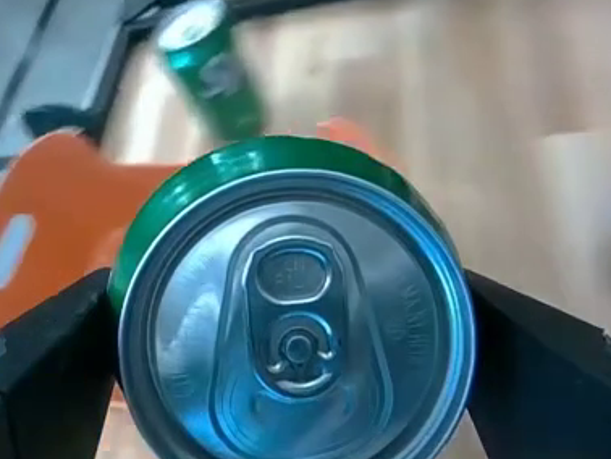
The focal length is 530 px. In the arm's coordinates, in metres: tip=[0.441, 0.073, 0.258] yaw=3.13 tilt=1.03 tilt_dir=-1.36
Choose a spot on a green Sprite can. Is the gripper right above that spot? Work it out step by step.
Green Sprite can: pixel (288, 290)
Spot straight below the gripper: (291, 294)
Error right in the image: about 0.006 m
Error up in the image: about -0.013 m
Image right, in the arm's axes = (cos(yaw), sin(yaw)) = (cos(3.13), sin(3.13)) = (-1.000, 0.012)
Image up, in the arm's axes = (-sin(yaw), cos(yaw)) = (-0.012, -1.000)
Move = error right * image right + error up * image up = 0.006 * (-1.000, 0.012) + (-0.013) * (-0.012, -1.000) = (-0.006, 0.013) m
New position = tip + move = (0.441, 0.073) + (-0.006, 0.013) = (0.435, 0.086) m
Distance to move = sqrt((-0.006)^2 + 0.013^2) = 0.014 m
Lined up (within 0.02 m)? 0.014 < 0.02, so yes
